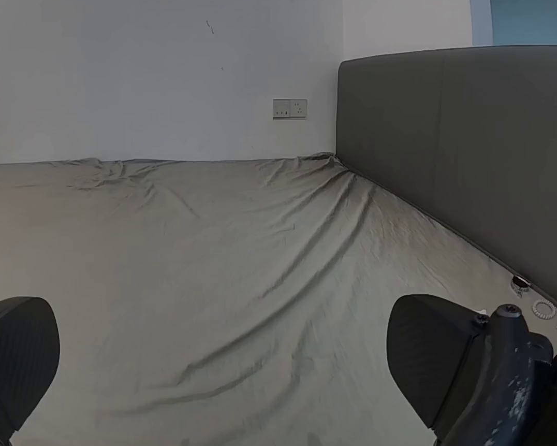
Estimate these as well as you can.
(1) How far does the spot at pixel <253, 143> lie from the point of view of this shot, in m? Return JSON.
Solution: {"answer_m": 1.436}
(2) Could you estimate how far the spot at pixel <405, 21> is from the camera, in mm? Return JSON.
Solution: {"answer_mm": 858}
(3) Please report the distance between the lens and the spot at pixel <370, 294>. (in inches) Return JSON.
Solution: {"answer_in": 22.4}
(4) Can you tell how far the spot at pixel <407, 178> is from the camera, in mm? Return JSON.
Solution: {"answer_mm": 959}
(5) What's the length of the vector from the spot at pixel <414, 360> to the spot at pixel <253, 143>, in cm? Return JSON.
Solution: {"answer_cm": 143.4}
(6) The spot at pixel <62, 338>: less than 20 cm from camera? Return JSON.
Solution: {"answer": false}
